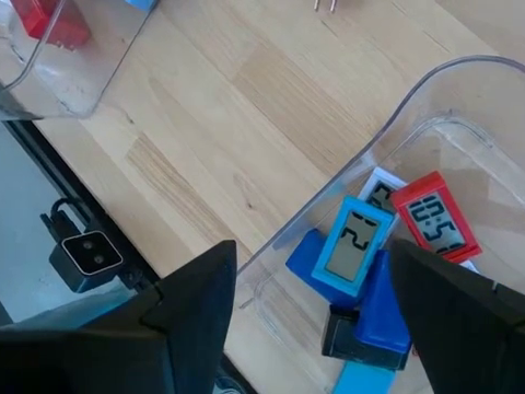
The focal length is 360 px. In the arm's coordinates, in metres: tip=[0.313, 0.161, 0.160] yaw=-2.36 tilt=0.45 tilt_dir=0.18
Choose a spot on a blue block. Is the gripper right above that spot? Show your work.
Blue block: pixel (366, 379)
Going straight down, the gripper lands at: (380, 199)
Gap right in the picture ≈ -0.004 m
Gap up in the picture ≈ -0.137 m
Picture right, in the arm's axes = (cos(yaw), sin(yaw)) = (cos(-2.36), sin(-2.36)) = (-0.710, -0.704)
Picture up, in the arm's axes = (-sin(yaw), cos(yaw)) = (0.704, -0.710)
Move = gap right × picture right + gap up × picture up = -0.004 × (-0.710, -0.704) + (-0.137) × (0.704, -0.710) = (-0.094, 0.100) m
Goal = tip + move = (0.313, 0.161) + (-0.094, 0.100) = (0.219, 0.261) m
Length of the move = √((-0.094)² + 0.100²) = 0.137 m
Lined up (within 0.02 m)? 0.137 ≥ 0.02, so no
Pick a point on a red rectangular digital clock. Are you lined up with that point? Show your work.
Red rectangular digital clock: pixel (424, 204)
Going straight down, the gripper lands at: (380, 199)
Gap right in the picture ≈ 0.030 m
Gap up in the picture ≈ 0.001 m
Picture right, in the arm's axes = (cos(yaw), sin(yaw)) = (cos(-2.36), sin(-2.36)) = (-0.710, -0.704)
Picture up, in the arm's axes = (-sin(yaw), cos(yaw)) = (0.704, -0.710)
Move = gap right × picture right + gap up × picture up = 0.030 × (-0.710, -0.704) + 0.001 × (0.704, -0.710) = (-0.021, -0.022) m
Goal = tip + move = (0.313, 0.161) + (-0.021, -0.022) = (0.292, 0.139) m
Length of the move = √((-0.021)² + (-0.022)²) = 0.030 m
Lined up (within 0.02 m)? 0.030 ≥ 0.02, so no
